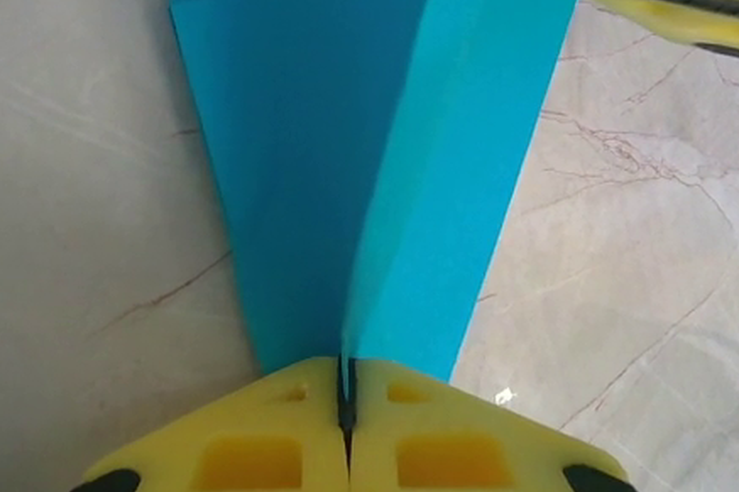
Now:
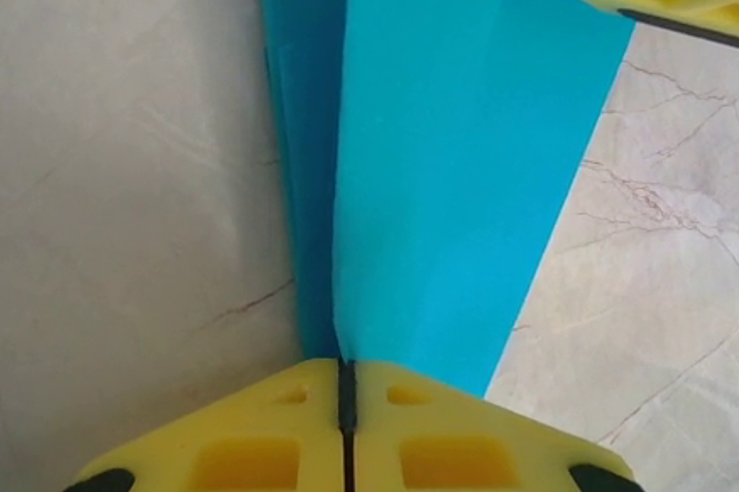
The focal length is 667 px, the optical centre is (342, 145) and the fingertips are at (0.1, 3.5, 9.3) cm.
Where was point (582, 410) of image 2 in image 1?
[562, 378]
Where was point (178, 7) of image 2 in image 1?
out of view
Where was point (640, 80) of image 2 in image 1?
[603, 21]
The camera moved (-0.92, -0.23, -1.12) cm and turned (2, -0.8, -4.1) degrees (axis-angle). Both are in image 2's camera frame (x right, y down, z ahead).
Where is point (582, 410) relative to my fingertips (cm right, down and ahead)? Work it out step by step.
Match in image 1: (562, 378)
Lens distortion: small
Without the rotation = (562, 378) rotated by (-2, 0.8, 4.1) degrees = (557, 421)
Shift in x = 557 - 582 = -25 px
Pixels from centre = 557 - 342 = 215 px
Depth = (focal length · move right - pixels from centre · move ahead) / shift = (667 · (-0.92) - 215 · (-1.12)) / (-25) = (-613.64 - (-240.8)) / (-25) = -372.84 / (-25) = 14.9 cm
Right of the camera = (x - centre x) · depth / focal length = (582 - 342) · 14.9 / 667 = 5.4 cm
Down from the camera = (y - centre y) · depth / focal length = (410 - 145) · 14.9 / 667 = 5.9 cm
From the fingertips = (right, down, depth) - fingertips = (5.4, 5.9, 14.9) - (0.1, 3.5, 9.3) = (5.3, 2.4, 5.6) cm
Is that point where the fingertips would close? no
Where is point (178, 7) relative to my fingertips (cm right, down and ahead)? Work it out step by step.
Match in image 1: out of view, so can't triangulate
Estimated depth ≈ 8.0 cm
Right of the camera = (x - centre x) · depth / focal length = (178 - 342) · 8.0 / 667 = -2.0 cm
Down from the camera = (y - centre y) · depth / focal length = (7 - 145) · 8.0 / 667 = -1.7 cm
From the fingertips = (right, down, depth) - fingertips = (-2.0, -1.7, 8.0) - (0.1, 3.5, 9.3) = (-2.1, -5.2, -1.3) cm
Is that point where the fingertips would close? no
